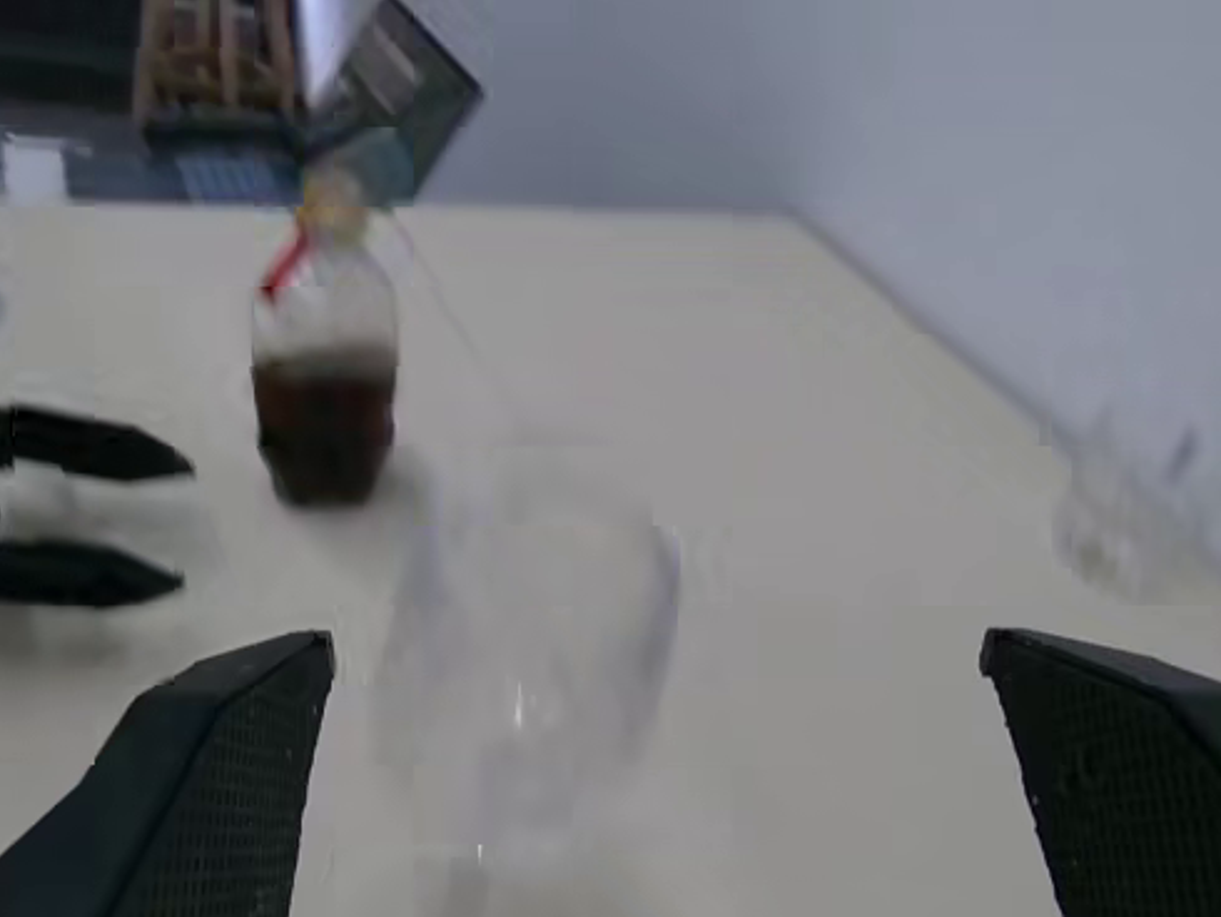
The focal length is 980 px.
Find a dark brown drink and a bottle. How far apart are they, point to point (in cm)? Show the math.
Dark brown drink: at (327, 402), depth ≈ 44.5 cm
Bottle: at (327, 342), depth ≈ 43.0 cm
Difference in the image plane ≈ 2.4 cm
Depth difference = 44.5 - 43.0 = 1.5 cm
Distance = √(difference in the image plane² + depth difference²) = √(2.4² + 1.5²) = 2.8 cm
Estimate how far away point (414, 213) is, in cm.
80.2
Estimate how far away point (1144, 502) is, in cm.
52.8
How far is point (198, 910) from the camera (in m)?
0.068
